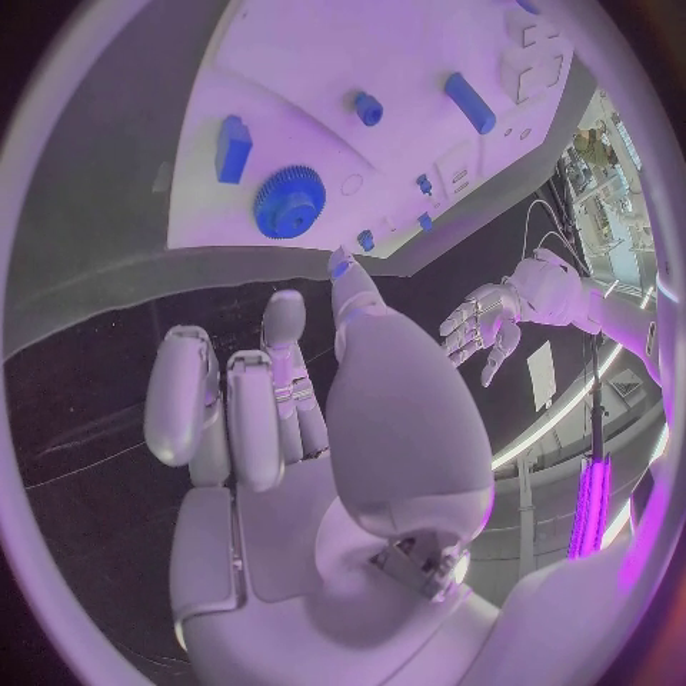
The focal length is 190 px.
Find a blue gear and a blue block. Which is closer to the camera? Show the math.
Blue gear: pixel (292, 200), depth ≈ 12.7 cm
Blue block: pixel (235, 146), depth ≈ 6.5 cm
Compare the depths: 6.5 < 12.7
Closer: blue block
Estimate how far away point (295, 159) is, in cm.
11.5
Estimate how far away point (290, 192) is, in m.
0.125
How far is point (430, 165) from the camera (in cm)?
17.4
